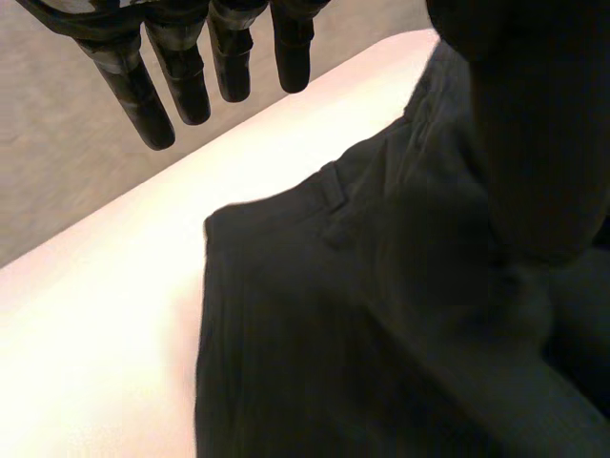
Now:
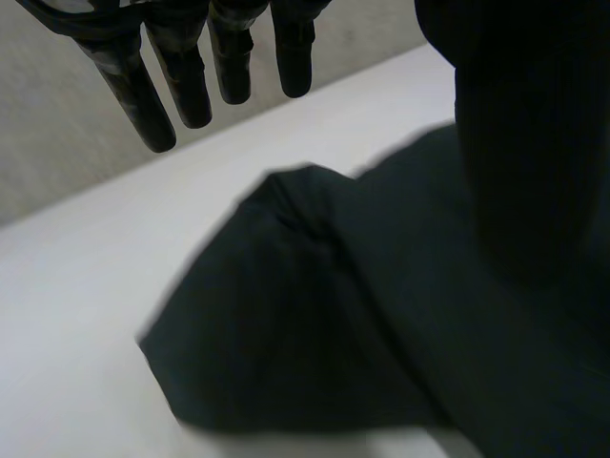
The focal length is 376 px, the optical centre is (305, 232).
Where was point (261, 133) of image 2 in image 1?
[159, 196]
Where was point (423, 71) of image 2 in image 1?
[320, 105]
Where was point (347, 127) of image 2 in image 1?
[256, 175]
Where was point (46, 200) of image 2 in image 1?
out of view
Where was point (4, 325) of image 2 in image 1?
out of view
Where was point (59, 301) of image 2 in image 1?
out of view
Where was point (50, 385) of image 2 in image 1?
out of view
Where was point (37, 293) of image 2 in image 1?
out of view
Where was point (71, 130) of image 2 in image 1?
out of view
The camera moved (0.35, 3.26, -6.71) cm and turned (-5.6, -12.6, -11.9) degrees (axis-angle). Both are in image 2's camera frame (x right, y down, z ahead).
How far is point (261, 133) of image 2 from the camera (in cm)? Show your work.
Match in image 1: (159, 196)
Lens distortion: small
With the camera's turn undone = (159, 196) rotated by (5.6, 12.6, 11.9) degrees = (259, 142)
Parallax in y = 142 - 133 = 9 px, too small to triangulate
Estimated depth: about 65.8 cm
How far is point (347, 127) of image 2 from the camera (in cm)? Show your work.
Match in image 1: (256, 175)
Lens distortion: small
With the camera's turn undone = (256, 175) rotated by (5.6, 12.6, 11.9) degrees = (355, 136)
Parallax in y = 136 - 127 = 9 px, too small to triangulate
Estimated depth: about 59.1 cm
